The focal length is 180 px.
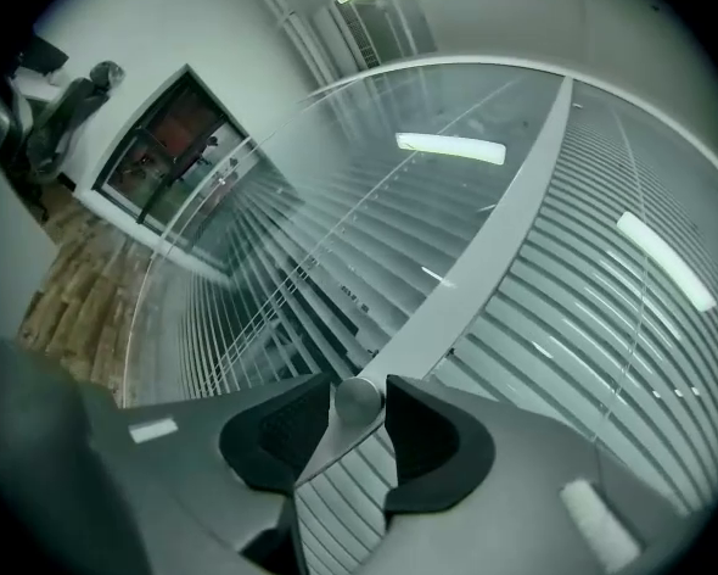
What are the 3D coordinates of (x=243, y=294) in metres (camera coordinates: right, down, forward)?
(-0.184, 0.010, 0.268)

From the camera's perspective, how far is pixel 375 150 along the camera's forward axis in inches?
11.60

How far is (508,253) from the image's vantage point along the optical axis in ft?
0.361

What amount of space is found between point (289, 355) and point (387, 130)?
0.443m

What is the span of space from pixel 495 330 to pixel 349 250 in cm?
16.5

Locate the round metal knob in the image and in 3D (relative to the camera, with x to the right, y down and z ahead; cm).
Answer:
(358, 400), at (-0.1, 6.7, 9.9)

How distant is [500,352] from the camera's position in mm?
112

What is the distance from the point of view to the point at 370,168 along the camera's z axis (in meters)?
0.270

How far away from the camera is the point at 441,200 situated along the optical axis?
0.615 ft

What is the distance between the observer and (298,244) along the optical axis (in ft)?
0.841

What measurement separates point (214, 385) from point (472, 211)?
15.98 inches

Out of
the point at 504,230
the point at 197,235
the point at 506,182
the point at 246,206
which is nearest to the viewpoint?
the point at 504,230

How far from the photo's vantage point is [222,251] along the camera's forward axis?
1.260 feet

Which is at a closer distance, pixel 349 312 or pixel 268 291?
pixel 349 312

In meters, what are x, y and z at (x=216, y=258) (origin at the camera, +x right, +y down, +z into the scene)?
(-0.351, -0.072, 0.386)

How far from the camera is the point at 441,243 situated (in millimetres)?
166

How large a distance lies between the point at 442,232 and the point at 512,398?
0.513 ft

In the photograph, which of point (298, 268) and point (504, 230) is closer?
point (504, 230)
